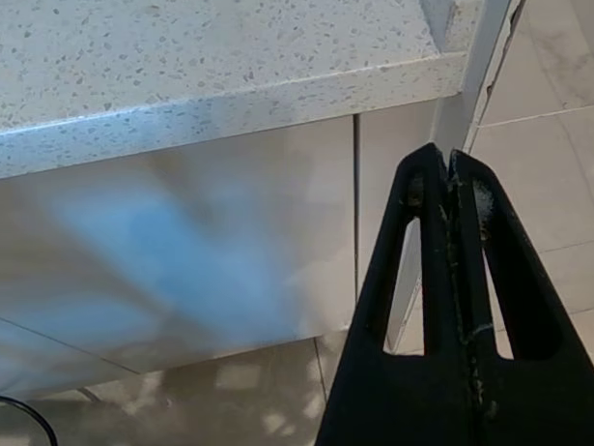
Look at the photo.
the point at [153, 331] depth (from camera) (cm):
77.7
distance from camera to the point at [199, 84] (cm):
29.8
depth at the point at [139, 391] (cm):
101.7
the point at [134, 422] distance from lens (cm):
100.5
